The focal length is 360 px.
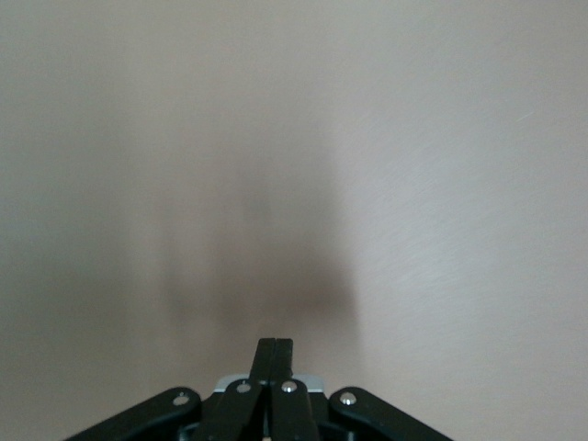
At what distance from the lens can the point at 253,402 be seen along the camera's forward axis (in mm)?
110

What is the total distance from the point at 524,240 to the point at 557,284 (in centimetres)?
2.7

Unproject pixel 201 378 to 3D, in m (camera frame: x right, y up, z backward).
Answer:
(-0.052, -0.084, -0.193)

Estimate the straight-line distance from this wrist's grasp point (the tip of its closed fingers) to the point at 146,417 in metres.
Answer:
0.072

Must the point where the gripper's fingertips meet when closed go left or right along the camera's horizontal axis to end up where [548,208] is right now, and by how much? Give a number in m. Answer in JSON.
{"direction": "right", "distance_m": 0.134}

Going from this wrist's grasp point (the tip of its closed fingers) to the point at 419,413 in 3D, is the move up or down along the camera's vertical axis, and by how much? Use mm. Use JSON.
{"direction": "down", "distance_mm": 35}

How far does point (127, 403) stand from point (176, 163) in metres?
0.138

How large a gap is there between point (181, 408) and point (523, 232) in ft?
0.558

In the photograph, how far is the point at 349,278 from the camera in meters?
0.185

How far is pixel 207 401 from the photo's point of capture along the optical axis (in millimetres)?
117

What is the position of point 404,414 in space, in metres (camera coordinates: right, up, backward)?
(0.031, -0.055, -0.102)

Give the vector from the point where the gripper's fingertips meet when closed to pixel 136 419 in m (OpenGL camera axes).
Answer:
(-0.035, 0.007, 0.064)

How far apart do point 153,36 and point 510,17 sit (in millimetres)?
183

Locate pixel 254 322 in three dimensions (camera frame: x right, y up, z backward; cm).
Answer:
(-2.2, -5.3, -19.0)

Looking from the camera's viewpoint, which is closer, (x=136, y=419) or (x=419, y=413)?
(x=136, y=419)

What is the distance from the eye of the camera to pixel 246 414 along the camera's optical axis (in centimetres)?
10.2

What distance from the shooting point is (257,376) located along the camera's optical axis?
0.127 meters

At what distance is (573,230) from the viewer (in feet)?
0.566

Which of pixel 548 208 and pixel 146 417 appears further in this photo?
pixel 548 208

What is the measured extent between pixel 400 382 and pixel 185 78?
197mm

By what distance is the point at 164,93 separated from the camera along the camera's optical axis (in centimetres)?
19.2

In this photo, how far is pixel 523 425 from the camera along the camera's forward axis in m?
0.175

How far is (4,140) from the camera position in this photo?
0.202m
